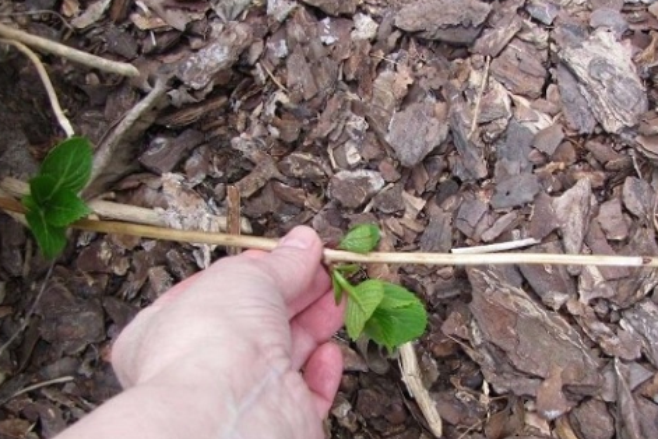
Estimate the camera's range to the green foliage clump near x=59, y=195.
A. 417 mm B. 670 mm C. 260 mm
B

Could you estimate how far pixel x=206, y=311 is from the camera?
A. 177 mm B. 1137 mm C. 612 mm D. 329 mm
C

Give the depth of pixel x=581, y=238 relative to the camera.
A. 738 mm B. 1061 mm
A

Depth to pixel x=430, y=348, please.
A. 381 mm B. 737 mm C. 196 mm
B

